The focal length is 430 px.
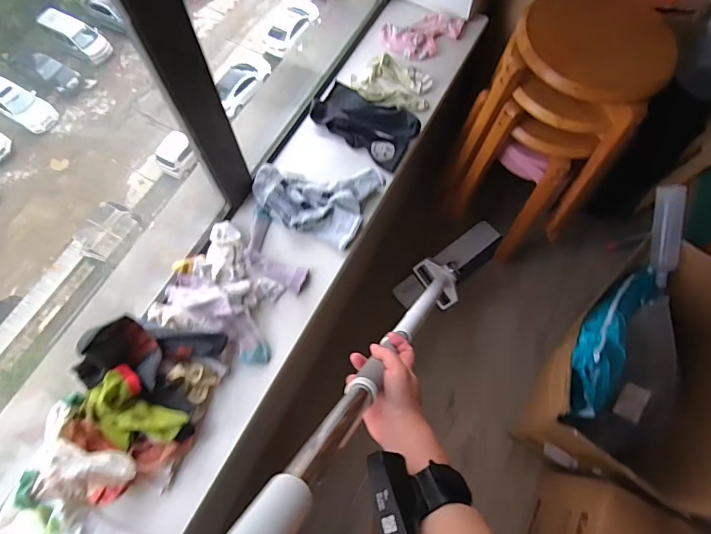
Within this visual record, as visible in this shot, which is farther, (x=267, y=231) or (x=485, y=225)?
(x=485, y=225)

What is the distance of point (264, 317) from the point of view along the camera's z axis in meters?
0.775

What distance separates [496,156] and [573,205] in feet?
0.714

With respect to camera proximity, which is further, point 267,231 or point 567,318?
point 567,318

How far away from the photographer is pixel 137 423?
62.8cm

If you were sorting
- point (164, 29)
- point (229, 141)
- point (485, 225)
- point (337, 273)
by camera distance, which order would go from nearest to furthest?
point (164, 29)
point (229, 141)
point (337, 273)
point (485, 225)

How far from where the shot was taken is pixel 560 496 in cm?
97.2

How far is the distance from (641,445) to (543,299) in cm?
43.2

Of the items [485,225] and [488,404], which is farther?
[485,225]

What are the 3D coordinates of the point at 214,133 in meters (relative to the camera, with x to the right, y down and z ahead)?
(-0.227, -0.215, 0.694)

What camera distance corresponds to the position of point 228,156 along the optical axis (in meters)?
0.760

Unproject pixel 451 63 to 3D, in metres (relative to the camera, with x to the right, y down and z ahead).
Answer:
(0.223, -0.473, 1.001)

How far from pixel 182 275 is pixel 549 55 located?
770mm

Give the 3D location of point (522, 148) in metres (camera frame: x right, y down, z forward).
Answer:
(0.372, -0.264, 0.956)

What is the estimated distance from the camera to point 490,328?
126.3cm

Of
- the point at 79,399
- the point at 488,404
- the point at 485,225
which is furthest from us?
the point at 485,225

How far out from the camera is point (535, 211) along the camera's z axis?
103.8cm

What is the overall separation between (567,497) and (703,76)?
3.273ft

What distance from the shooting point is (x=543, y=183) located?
0.957 m

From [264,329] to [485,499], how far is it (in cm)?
78.4

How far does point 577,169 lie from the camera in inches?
39.06

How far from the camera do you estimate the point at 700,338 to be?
0.941m

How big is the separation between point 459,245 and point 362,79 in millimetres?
602
